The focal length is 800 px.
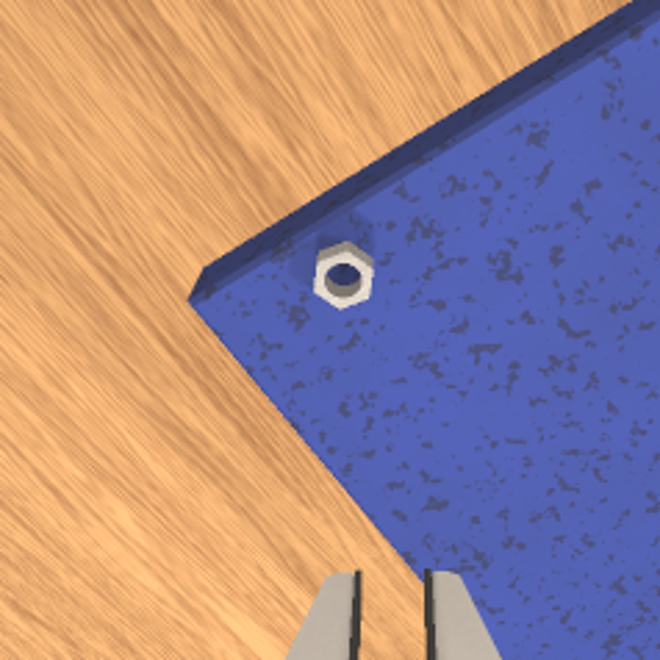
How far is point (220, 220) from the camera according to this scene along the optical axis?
112.4 centimetres

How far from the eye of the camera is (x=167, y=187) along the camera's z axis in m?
1.11

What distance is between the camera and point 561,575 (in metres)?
0.29

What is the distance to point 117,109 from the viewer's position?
3.484ft

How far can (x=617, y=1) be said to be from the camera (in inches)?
37.88

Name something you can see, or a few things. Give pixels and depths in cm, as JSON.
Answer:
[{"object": "nut", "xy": [331, 287], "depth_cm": 23.7}]
